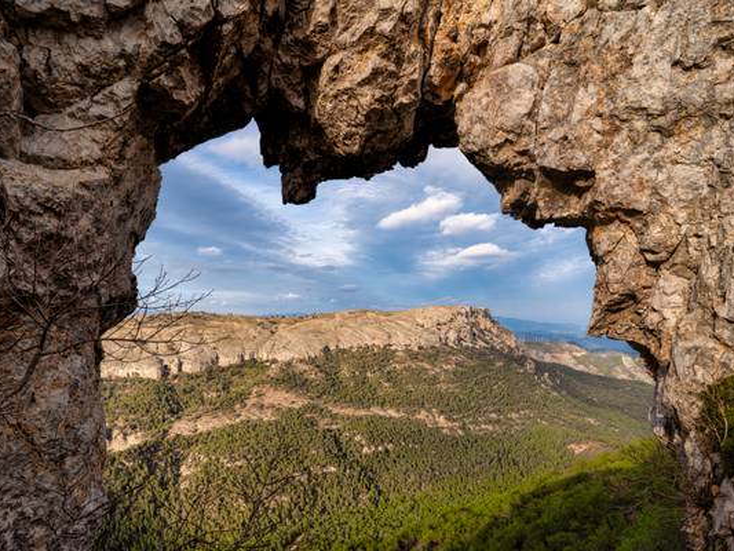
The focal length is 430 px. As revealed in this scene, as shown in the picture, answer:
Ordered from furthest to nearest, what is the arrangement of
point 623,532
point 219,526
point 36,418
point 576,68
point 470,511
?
point 470,511 > point 623,532 > point 576,68 > point 36,418 > point 219,526

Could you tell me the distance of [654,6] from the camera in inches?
550

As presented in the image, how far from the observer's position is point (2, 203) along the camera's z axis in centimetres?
1012

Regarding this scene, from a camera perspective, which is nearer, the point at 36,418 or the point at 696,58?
the point at 36,418

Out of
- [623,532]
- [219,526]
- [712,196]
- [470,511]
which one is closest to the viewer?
[219,526]

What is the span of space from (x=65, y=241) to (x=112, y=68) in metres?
5.37

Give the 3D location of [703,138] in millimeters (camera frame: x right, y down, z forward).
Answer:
(10131, -4141, 13127)

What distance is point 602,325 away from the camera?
625 inches

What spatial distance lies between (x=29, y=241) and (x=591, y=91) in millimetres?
17459

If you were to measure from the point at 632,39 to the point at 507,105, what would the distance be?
4.23 metres

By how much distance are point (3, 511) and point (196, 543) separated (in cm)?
618

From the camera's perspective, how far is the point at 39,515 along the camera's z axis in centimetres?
1056

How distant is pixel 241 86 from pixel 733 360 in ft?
61.9

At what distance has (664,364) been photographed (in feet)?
46.4

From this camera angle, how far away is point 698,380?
1252 cm

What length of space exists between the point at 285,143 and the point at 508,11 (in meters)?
10.9

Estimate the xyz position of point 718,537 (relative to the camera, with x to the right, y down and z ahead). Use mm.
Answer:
(9212, 6884, 11428)

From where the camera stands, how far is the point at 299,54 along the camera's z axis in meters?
16.7

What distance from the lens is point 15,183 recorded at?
1042 cm

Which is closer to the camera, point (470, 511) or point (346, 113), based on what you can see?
point (346, 113)

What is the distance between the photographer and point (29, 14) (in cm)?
1143

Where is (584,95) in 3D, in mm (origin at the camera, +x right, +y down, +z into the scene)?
(7531, -6236, 15040)

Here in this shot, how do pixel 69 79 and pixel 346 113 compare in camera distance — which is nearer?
pixel 69 79
